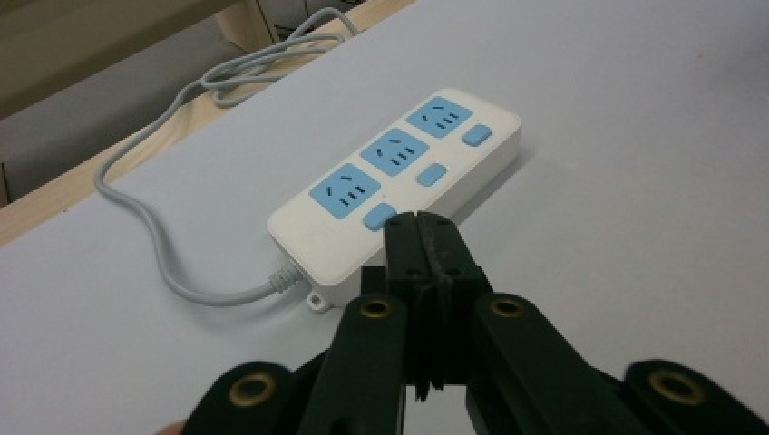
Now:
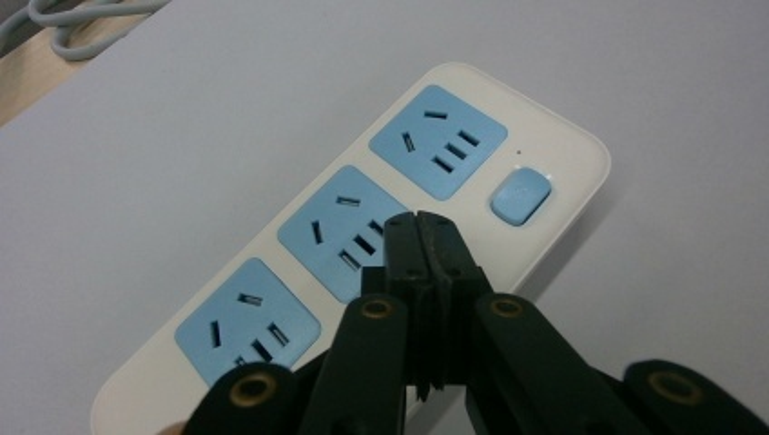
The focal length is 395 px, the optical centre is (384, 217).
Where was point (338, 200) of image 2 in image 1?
[389, 140]
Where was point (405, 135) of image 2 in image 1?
[423, 116]
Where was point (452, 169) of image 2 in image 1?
[444, 127]
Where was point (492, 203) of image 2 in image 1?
[463, 139]
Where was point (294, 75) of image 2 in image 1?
[362, 105]
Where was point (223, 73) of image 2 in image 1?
[321, 106]
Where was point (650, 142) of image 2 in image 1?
[555, 128]
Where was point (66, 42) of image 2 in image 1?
[220, 97]
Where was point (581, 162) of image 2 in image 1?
[506, 122]
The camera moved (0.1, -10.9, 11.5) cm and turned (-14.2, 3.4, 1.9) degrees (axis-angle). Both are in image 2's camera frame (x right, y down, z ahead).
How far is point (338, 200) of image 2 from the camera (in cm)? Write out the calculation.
Match in image 1: (389, 140)
Lens distortion: small
Without the rotation = (389, 140) rotated by (14.2, -3.4, -1.9) degrees = (360, 31)
Shift in y = 31 − 200 = -169 px
Pixels from centre = 31 − 217 = -186 px
Depth = (focal length × move down − pixels from centre × move ahead) ÷ shift = (395 × (-10.9) − (-186) × 11.5) ÷ (-169) = (-4305.5 − (-2139)) ÷ (-169) = -2166.5 ÷ (-169) = 12.8 cm
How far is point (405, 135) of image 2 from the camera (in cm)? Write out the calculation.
Match in image 1: (423, 116)
Lens distortion: small
Without the rotation = (423, 116) rotated by (14.2, -3.4, -1.9) degrees = (397, 2)
Shift in y = 2 − 135 = -133 px
Pixels from centre = 2 − 217 = -215 px
Depth = (focal length × move down − pixels from centre × move ahead) ÷ shift = (395 × (-10.9) − (-215) × 11.5) ÷ (-133) = (-4305.5 − (-2472.5)) ÷ (-133) = -1833 ÷ (-133) = 13.8 cm
